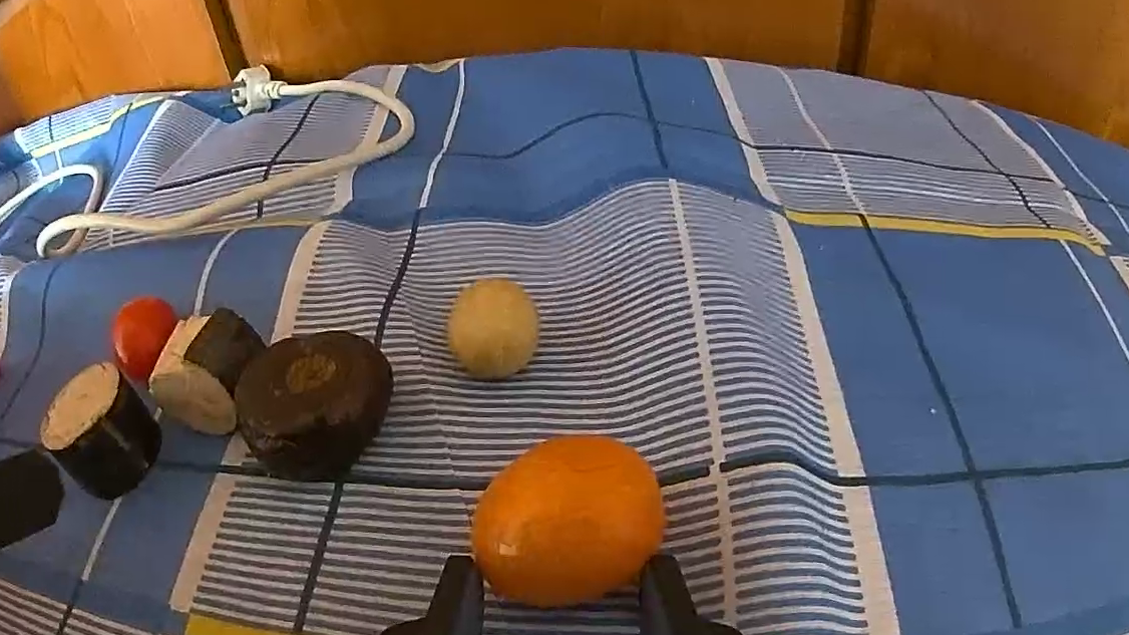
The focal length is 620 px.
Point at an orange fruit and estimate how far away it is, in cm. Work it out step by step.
Location: (569, 519)
Endpoints: (470, 541), (662, 500)
Apparent size = sqrt((662 - 470)**2 + (541 - 500)**2) = 196 px
Actual size ~ 3.8 cm
Distance = focal length * actual size / apparent size = 620 * 3.8 / 196 = 12.0 cm
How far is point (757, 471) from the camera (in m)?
0.131
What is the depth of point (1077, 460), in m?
0.130
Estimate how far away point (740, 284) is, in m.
0.167
